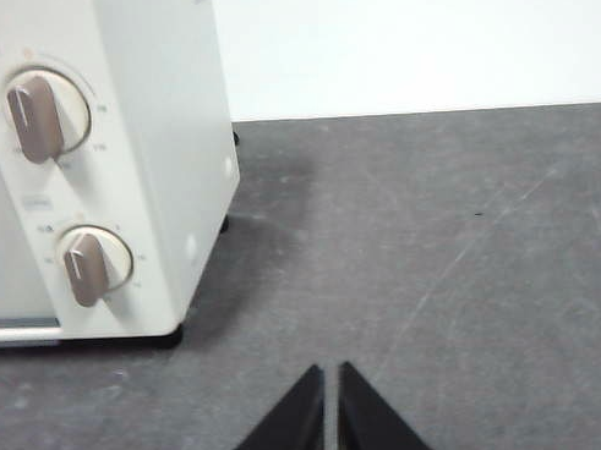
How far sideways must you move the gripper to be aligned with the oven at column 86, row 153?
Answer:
That's 10.9 centimetres to the left.
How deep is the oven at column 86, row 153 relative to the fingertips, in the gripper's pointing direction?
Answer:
14.3 centimetres ahead.
